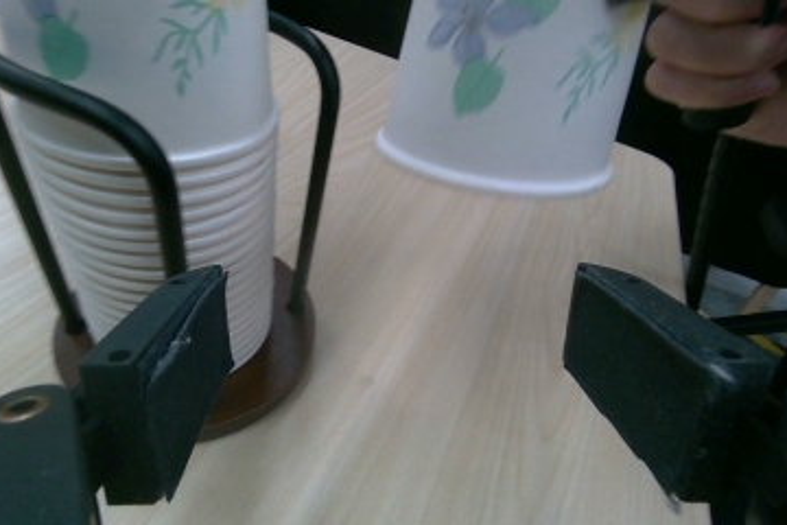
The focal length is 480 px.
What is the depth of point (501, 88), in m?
0.11
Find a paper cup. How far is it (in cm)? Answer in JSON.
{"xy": [517, 66], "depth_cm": 11.0}
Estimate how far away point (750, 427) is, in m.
0.06
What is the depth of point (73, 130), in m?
0.11
